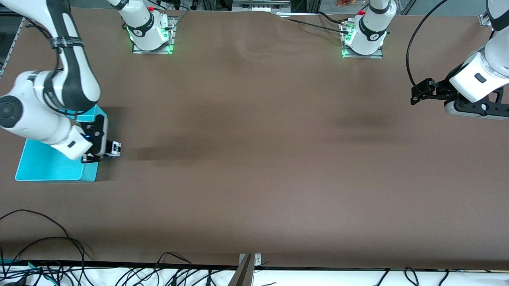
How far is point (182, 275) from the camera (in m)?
0.93
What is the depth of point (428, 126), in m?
1.13
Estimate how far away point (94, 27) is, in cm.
130.0
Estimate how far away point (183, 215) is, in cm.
100.9
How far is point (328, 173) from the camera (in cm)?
106.2
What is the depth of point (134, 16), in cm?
107.9
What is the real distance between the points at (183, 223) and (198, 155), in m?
0.28
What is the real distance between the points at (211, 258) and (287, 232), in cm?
30.0
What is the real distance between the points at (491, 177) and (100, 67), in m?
1.78
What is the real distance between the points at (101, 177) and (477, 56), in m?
1.23
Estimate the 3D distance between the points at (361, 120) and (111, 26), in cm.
129.4
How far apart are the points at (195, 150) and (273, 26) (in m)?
0.71
